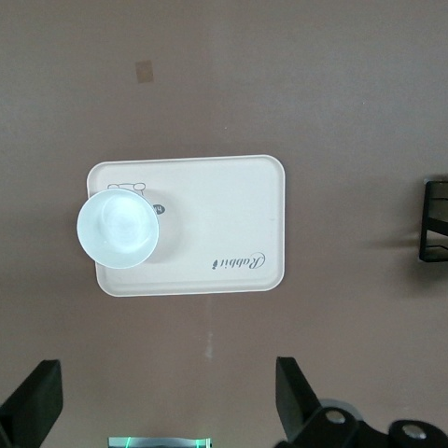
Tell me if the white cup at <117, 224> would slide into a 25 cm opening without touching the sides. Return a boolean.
true
